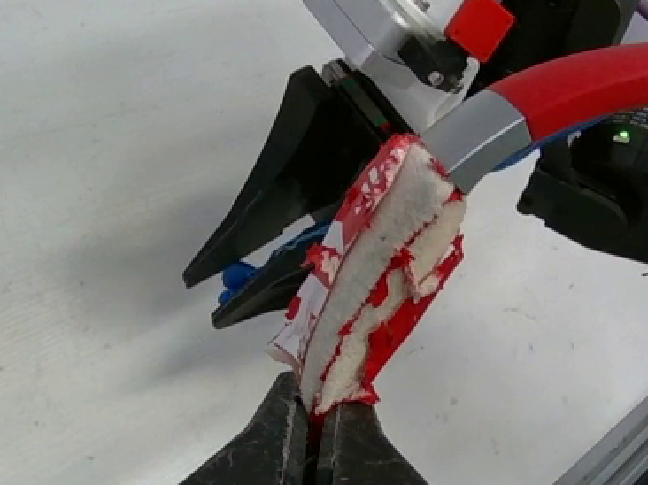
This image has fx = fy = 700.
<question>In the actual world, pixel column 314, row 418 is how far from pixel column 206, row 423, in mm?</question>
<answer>325 mm</answer>
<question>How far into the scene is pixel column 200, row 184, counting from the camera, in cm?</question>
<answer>47 cm</answer>
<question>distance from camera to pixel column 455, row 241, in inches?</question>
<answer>5 in</answer>
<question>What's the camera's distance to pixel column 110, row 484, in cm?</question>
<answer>38 cm</answer>
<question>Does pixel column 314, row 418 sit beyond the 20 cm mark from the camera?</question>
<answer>nope</answer>
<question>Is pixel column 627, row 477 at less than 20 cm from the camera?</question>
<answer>nope</answer>
